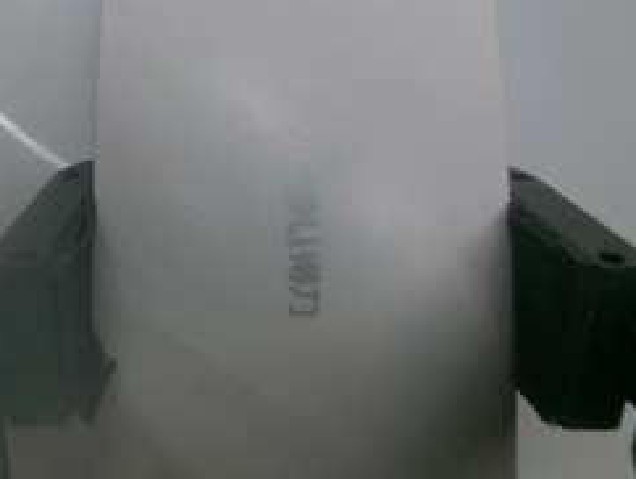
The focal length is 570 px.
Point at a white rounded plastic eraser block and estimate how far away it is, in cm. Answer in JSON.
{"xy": [303, 288], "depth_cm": 7.5}
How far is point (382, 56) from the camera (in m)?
0.08
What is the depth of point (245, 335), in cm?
7.7
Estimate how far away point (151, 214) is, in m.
0.08
